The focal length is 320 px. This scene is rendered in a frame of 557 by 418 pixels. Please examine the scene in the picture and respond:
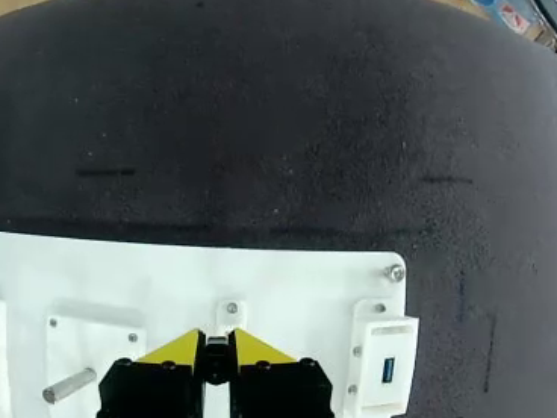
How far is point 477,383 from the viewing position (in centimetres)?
16.5

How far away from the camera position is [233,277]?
0.158 m

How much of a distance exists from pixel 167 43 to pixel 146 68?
0.083 ft

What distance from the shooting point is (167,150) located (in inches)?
6.95

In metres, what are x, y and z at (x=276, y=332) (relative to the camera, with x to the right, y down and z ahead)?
(0.000, 0.062, 0.154)

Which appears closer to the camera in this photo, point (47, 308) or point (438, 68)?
point (47, 308)

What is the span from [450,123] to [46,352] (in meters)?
0.298

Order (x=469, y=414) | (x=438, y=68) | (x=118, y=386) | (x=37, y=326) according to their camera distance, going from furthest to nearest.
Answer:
1. (x=438, y=68)
2. (x=469, y=414)
3. (x=37, y=326)
4. (x=118, y=386)

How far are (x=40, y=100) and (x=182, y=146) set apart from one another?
12.3 centimetres

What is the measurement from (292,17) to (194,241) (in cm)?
17.2

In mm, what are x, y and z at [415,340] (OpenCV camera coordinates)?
(70, 63, 139)

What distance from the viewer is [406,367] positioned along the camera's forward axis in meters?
0.135

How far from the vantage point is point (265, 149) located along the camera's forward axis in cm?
18.2

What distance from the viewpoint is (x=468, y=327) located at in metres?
0.173

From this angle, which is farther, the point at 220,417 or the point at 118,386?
the point at 220,417

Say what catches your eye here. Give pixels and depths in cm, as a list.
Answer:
- small black plug [215,361]: 9.2 cm

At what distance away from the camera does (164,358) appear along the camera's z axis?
0.079 metres

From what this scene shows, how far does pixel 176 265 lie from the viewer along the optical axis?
156mm
